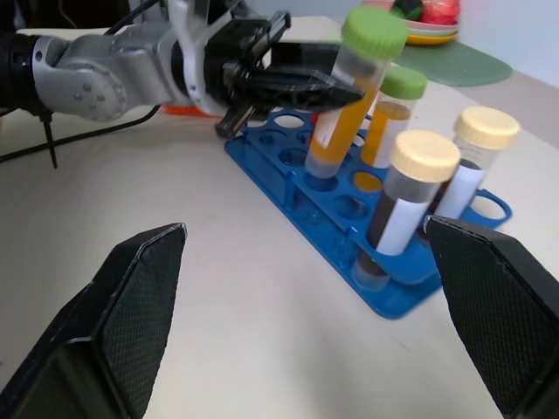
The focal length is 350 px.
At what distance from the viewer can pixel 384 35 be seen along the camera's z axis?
175 millimetres

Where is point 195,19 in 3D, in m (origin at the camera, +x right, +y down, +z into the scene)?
(-0.048, -0.117, 0.205)

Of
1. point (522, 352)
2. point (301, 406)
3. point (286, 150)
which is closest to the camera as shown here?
point (522, 352)

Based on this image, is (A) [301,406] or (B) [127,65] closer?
(A) [301,406]

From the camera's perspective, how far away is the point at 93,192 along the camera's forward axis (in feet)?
0.99

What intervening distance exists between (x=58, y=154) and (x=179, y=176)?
0.13m

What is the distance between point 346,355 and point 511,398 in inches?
6.19

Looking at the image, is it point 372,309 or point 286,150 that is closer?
point 372,309

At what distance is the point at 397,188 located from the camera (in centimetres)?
18.7

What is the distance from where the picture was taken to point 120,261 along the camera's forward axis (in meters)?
0.07

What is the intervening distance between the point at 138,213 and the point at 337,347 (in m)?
0.19

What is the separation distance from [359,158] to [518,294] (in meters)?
0.24

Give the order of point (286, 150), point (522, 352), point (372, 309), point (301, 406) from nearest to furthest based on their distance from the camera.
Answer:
point (522, 352) → point (301, 406) → point (372, 309) → point (286, 150)

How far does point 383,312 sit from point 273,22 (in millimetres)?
212

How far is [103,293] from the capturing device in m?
0.06

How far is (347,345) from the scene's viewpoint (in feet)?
0.72

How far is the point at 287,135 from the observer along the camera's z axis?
1.014 ft

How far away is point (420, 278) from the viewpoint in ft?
0.68

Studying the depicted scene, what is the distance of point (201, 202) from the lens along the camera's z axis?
303 millimetres

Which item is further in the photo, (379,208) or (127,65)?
(127,65)

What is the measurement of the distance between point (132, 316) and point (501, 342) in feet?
0.24

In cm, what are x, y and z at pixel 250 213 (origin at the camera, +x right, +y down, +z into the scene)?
(-2.1, 0.1, 29.8)

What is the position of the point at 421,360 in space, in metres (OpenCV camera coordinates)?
(0.092, 0.093, 0.215)
